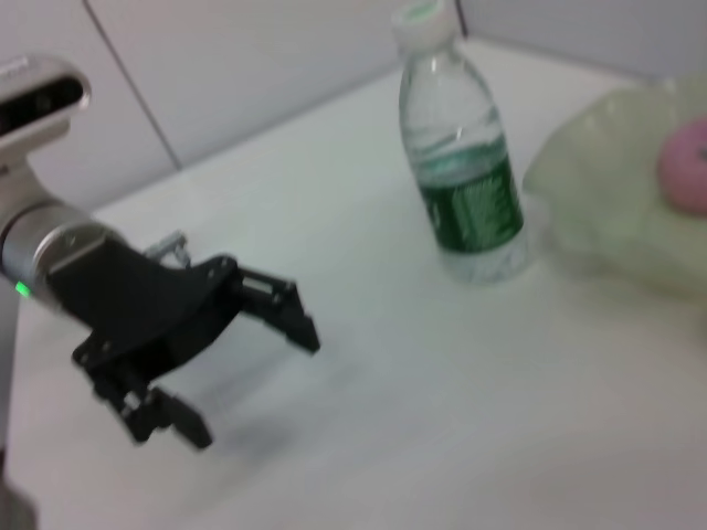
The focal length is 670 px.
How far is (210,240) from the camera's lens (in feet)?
2.049

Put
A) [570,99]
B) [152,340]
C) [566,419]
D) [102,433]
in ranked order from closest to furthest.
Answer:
[152,340] < [566,419] < [102,433] < [570,99]

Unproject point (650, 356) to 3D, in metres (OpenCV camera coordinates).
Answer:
(0.150, 0.046, 0.350)

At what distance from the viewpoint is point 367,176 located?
627 mm

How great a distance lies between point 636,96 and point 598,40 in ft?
0.649

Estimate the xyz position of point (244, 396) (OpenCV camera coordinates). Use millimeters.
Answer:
(-74, 84, 430)

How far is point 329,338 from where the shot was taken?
0.449 m

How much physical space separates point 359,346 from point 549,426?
13.9 centimetres

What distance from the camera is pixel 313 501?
1.137 ft

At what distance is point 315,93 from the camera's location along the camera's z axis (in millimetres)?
823

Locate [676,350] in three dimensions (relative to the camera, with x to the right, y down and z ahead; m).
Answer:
(0.162, 0.043, 0.347)

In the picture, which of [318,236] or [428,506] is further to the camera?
[318,236]

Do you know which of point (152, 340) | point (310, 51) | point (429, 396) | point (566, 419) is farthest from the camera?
point (310, 51)

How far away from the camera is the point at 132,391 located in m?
0.299

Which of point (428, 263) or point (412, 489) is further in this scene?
point (428, 263)

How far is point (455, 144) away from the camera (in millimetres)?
378

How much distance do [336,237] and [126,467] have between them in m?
0.237

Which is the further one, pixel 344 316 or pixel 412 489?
pixel 344 316

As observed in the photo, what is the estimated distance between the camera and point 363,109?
76.3 centimetres

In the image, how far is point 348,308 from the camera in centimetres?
46.8

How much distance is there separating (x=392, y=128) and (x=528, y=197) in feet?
0.754

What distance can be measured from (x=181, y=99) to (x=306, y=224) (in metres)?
0.287

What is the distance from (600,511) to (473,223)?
17.8 cm
